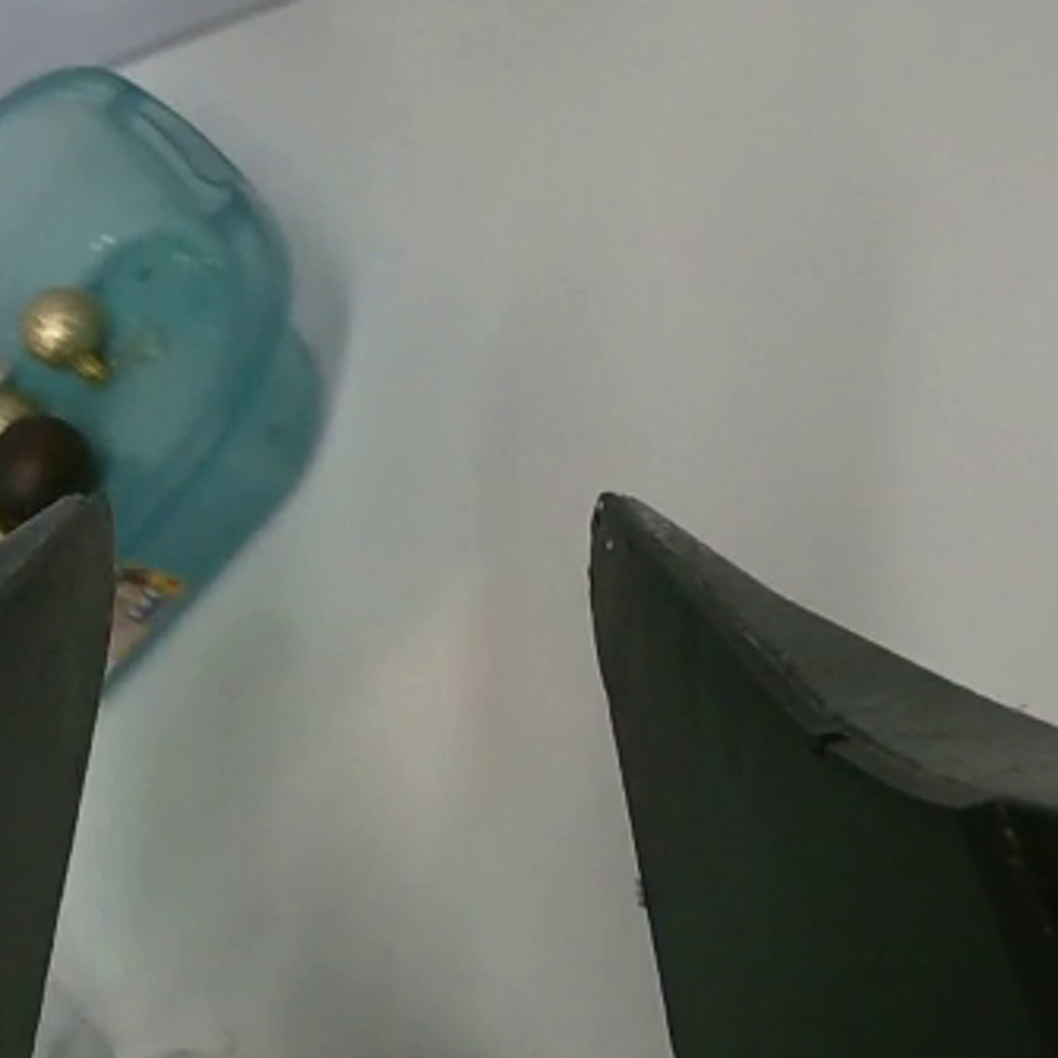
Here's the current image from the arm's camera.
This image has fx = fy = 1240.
Poking the dark bauble located at (39, 459) so it moves away from the image's vertical centre line: right or left side?
A: right B: left
Answer: A
Would pulling the gold bauble located at (61, 323) to the left bring it closer to the centre of the photo?
A: no B: yes
Answer: A
